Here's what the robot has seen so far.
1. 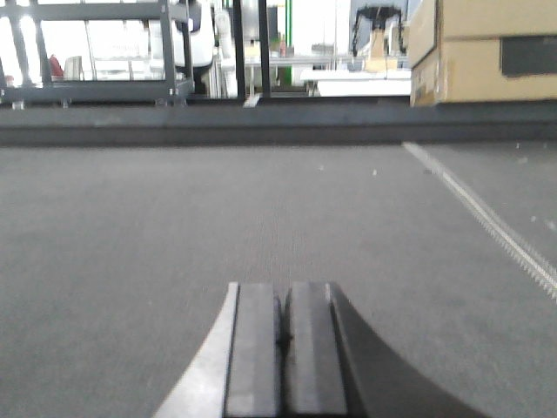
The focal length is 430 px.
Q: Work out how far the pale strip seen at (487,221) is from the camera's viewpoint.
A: Around 54.1 cm.
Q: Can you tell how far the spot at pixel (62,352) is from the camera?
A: Around 32.9 cm.
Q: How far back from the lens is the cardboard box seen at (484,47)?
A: Around 86.2 cm.
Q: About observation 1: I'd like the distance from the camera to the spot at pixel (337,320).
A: Around 9.6 cm.
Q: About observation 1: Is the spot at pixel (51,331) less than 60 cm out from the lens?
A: Yes.
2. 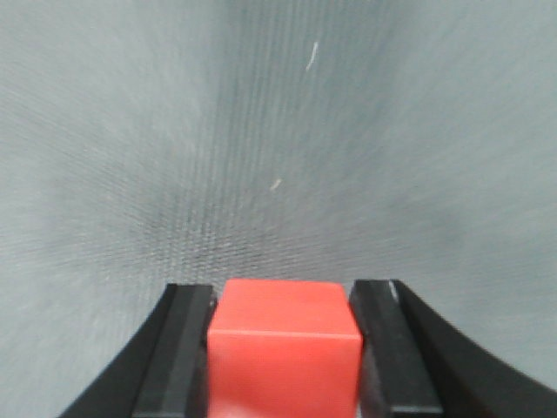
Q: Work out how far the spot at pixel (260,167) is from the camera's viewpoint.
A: Around 15.4 cm.
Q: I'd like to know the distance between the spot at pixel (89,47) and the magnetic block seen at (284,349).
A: Around 12.1 cm.
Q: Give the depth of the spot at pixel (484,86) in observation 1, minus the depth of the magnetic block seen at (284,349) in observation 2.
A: 78.7 cm.
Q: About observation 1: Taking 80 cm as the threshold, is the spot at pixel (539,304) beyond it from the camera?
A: No.
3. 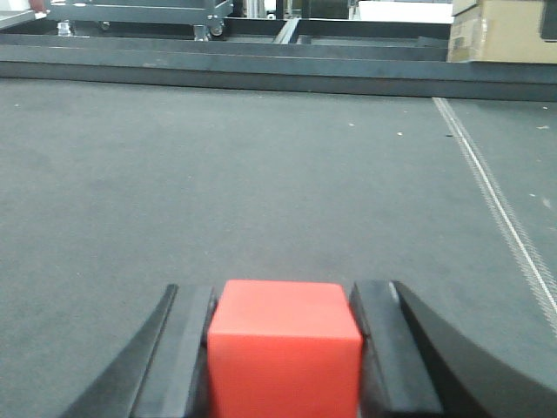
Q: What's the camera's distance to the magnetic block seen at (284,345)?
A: Around 9.2 cm.
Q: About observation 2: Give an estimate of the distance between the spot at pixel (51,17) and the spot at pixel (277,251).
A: Around 11.3 cm.
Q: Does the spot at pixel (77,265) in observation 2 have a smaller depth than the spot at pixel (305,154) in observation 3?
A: Yes.
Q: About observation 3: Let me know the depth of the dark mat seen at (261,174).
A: Around 67.2 cm.
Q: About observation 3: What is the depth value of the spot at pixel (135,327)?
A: Around 41.6 cm.
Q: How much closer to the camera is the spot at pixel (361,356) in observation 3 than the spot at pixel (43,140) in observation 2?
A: 6.2 cm.
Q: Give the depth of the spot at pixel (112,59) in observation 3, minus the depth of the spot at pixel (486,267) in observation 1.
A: 58.2 cm.
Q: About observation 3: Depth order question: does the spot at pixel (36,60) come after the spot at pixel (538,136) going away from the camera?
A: Yes.
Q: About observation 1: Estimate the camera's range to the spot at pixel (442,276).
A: Around 42.3 cm.
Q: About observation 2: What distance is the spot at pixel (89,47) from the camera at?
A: Around 14.9 cm.
